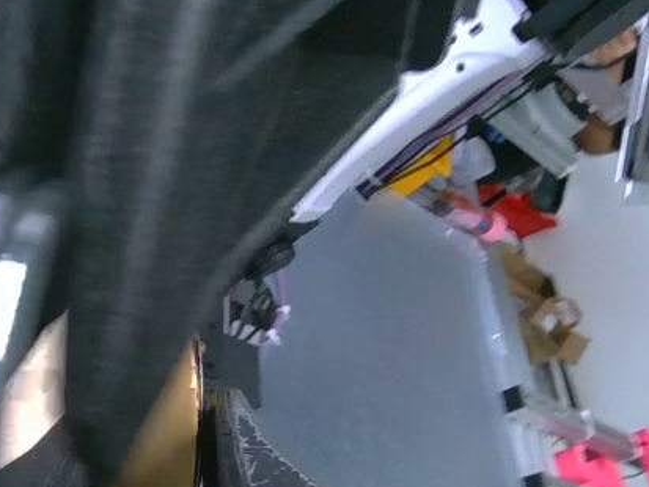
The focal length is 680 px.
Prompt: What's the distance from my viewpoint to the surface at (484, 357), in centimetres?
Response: 91.3 centimetres.

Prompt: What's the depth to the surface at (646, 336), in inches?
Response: 105.1 inches.

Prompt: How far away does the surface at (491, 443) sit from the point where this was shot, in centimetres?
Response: 81.2 centimetres.

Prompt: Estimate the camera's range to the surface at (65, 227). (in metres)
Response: 0.056 metres.

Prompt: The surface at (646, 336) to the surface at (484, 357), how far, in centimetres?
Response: 200.3 centimetres.

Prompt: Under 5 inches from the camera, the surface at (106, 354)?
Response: Yes.

